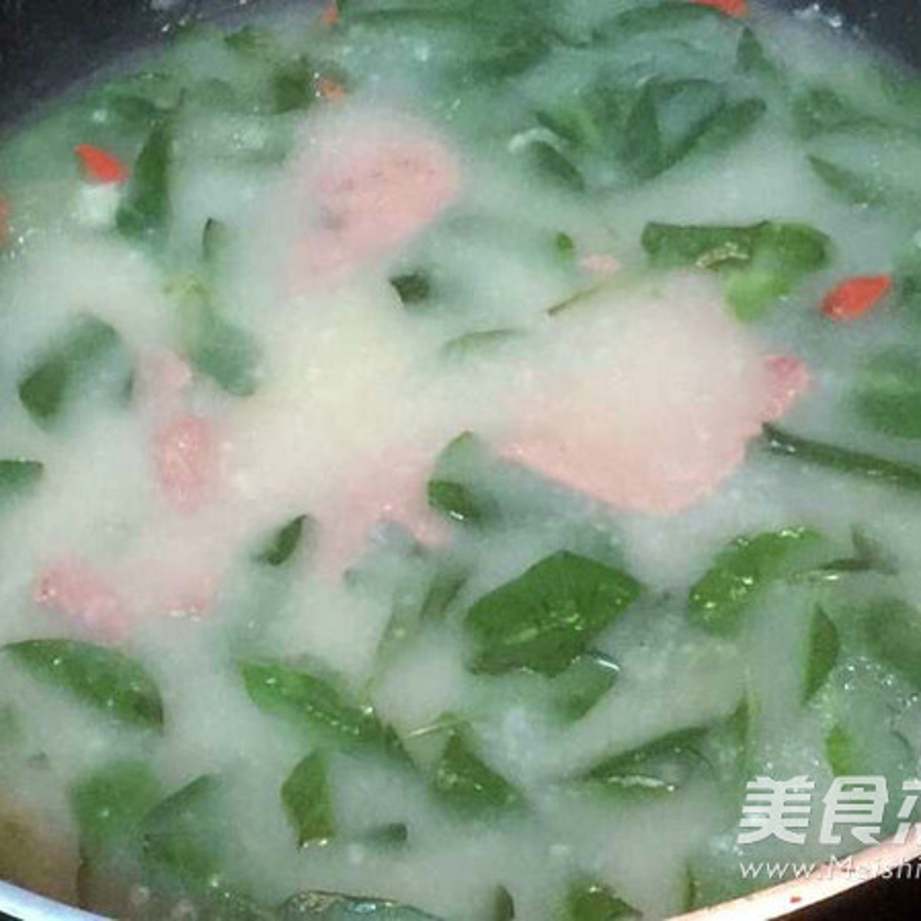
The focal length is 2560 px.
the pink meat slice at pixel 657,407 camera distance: 52.7 centimetres.
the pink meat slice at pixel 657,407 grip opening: 4.3 centimetres.
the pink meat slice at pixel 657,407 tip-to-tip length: 6.1 centimetres.
